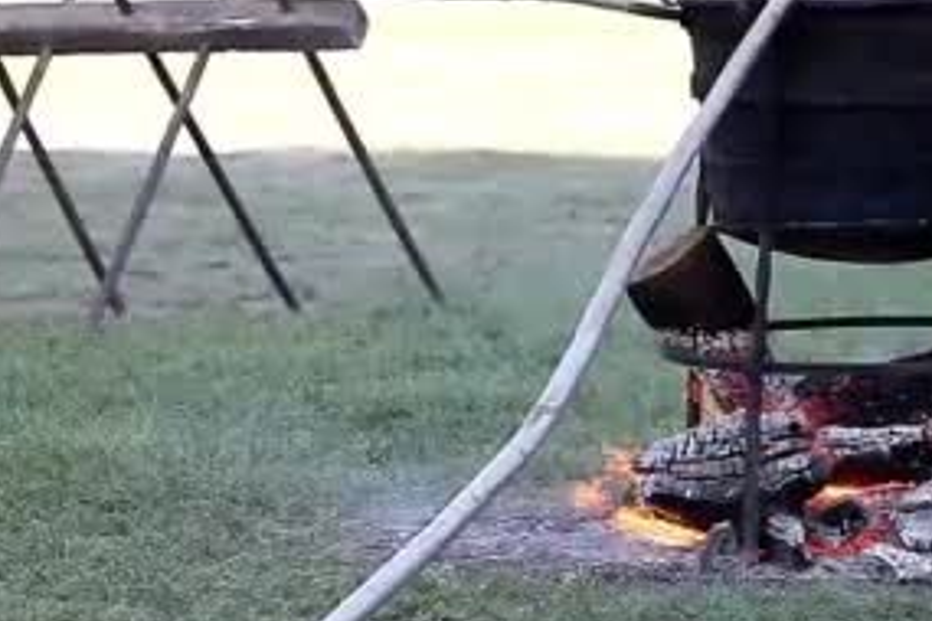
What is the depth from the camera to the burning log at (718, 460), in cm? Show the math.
Edges: (638, 496), (825, 452)
Physical size parallel to the image plane ~ 32.6 cm
Size in the image = sqrt((825 - 638)**2 + (496 - 452)**2) = 192 px
Focal length ~ 3050 px
Depth = focal length * physical size / size in the image = 3050 * 32.6 / 192 = 517.9 cm
